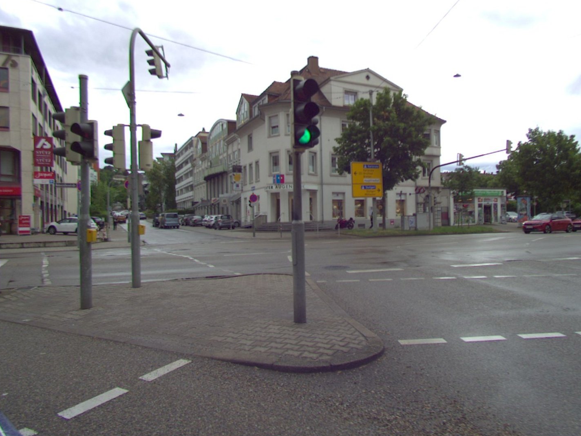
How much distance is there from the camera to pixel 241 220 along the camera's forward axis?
4776 cm

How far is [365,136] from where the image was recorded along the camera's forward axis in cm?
2909

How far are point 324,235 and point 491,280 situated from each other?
79.1ft

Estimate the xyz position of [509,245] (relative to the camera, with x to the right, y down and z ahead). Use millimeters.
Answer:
(9428, 1162, 17003)

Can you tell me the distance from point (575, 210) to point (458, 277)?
2833 inches

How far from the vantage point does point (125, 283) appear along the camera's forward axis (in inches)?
368

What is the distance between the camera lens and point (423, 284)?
814 centimetres

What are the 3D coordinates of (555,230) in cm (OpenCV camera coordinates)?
(1887, 88, 2787)

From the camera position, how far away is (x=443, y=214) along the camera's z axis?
47.5 meters

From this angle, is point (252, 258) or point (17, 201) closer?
point (252, 258)

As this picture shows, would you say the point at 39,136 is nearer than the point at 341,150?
No

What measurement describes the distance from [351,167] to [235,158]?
26968mm

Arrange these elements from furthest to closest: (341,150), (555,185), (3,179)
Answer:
1. (555,185)
2. (3,179)
3. (341,150)

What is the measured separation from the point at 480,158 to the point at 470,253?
52.6 feet

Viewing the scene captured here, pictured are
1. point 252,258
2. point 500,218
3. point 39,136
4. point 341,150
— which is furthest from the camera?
point 500,218

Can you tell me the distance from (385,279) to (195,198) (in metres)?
73.2

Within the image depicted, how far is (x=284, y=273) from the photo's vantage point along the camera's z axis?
10.4 m

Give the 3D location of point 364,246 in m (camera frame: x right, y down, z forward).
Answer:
(3.54, 1.31, 19.25)

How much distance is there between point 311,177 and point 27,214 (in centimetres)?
2331

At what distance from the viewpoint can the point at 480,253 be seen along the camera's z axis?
14271mm

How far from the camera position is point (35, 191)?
114 ft

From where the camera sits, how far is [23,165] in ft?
111
